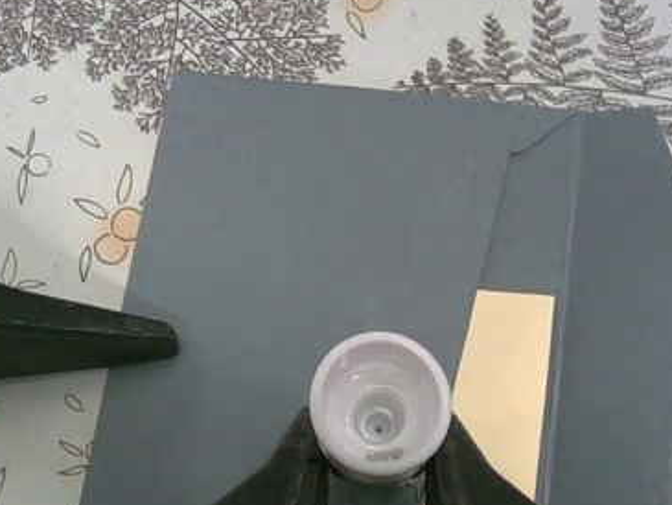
lens-to-point at (520, 371) distance	16.9 centimetres
camera range to the point at (229, 319)	18.2 centimetres
the point at (267, 308) depth	18.2 centimetres
